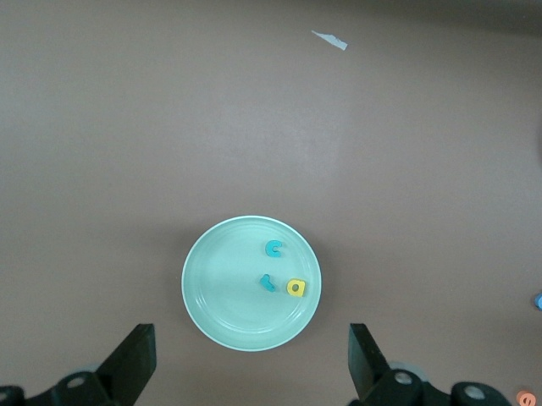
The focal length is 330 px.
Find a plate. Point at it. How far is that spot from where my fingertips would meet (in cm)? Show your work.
Where the fingertips would meet: pixel (253, 330), depth ~ 16.4 cm
Plate: pixel (251, 281), depth ~ 48.7 cm
Ahead = object depth - fingertip depth = 48.7 - 16.4 = 32.3 cm
Right of the fingertips ~ -2.3 cm
Down from the fingertips ~ 4.8 cm
Straight-line distance = sqrt(ahead**2 + right**2 + down**2) = sqrt(32.3**2 + (-2.3)**2 + 4.8**2) = 32.7 cm
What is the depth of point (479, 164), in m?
0.49
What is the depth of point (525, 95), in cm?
47.9
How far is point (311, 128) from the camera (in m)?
0.48
